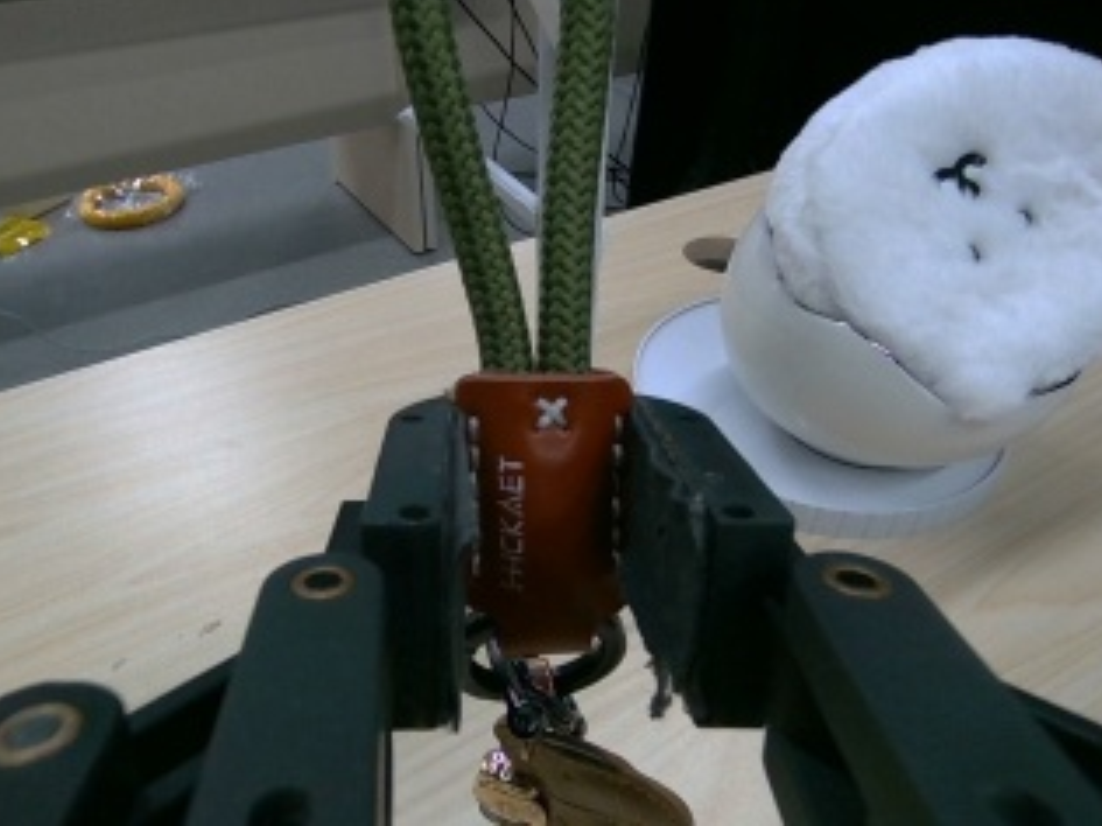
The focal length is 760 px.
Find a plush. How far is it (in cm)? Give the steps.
Pixel: (984, 236)
Opposite edges: (895, 61), (1076, 373)
Apparent size = √((1076 − 895)² + (373 − 61)²) = 361 px
Physical size ≈ 12.7 cm
Distance = focal length × physical size ÷ apparent size = 760 × 12.7 ÷ 361 = 26.7 cm
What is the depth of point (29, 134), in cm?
127.4
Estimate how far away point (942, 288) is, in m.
0.260
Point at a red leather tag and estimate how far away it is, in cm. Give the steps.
Pixel: (547, 418)
Opposite edges: (544, 376), (544, 652)
Apparent size = 652 − 376 = 276 px
Physical size ≈ 3.6 cm
Distance = focal length × physical size ÷ apparent size = 760 × 3.6 ÷ 276 = 9.9 cm
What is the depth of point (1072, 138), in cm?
27.0
